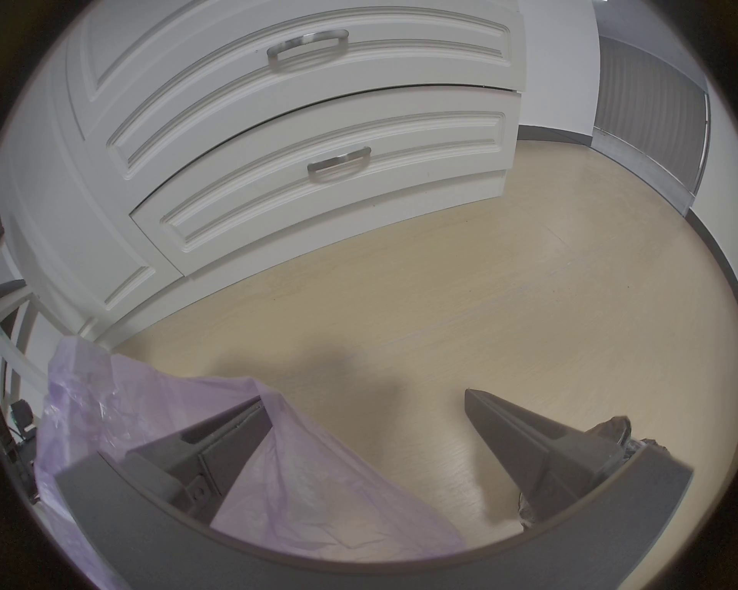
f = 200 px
Point <375, 438> lies at roughly 20.0 centimetres from the camera.
From where the picture was taken, point <379, 409> is about 22.0 centimetres away.
Between point <375, 438> and point <279, 257>, the distance is 38.1 centimetres.
The estimated depth of point <234, 201> from the camera is 28.2 centimetres.
The camera sees point <279, 257> at a depth of 40.7 centimetres.
